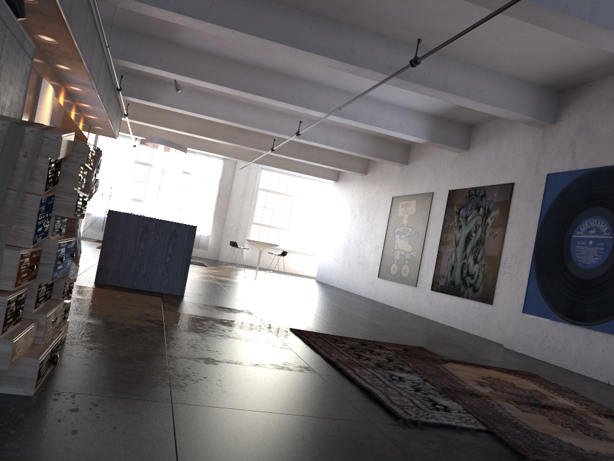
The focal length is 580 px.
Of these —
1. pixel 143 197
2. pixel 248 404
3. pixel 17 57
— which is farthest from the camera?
pixel 143 197

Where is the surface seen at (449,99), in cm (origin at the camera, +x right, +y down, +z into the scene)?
(210, -192, 846)

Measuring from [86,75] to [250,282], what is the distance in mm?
6068

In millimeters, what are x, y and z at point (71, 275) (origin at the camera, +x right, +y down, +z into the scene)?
(-1573, 300, 3920)

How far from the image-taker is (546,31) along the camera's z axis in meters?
6.79

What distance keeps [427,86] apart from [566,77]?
6.43 ft

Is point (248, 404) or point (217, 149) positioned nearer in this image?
point (248, 404)

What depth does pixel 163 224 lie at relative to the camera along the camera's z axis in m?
7.74

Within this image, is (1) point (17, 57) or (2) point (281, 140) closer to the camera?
(1) point (17, 57)

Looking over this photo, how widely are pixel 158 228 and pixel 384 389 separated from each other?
4594mm

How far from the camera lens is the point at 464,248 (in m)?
10.8

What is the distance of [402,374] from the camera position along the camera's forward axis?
475 cm

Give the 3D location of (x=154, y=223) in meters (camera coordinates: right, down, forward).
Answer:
(-2.01, -0.10, 7.71)

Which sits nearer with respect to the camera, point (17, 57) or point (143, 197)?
point (17, 57)

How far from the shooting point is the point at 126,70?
40.9 feet

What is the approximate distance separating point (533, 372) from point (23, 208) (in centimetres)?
573

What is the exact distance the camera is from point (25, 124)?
9.27 feet

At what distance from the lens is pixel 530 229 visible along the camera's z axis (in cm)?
867

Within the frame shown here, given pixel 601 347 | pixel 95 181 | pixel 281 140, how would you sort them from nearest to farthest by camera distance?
pixel 95 181 < pixel 601 347 < pixel 281 140

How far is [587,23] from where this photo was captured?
17.6 ft

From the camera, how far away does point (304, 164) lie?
19546mm

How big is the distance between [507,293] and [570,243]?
1792 mm

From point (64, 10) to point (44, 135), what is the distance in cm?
364
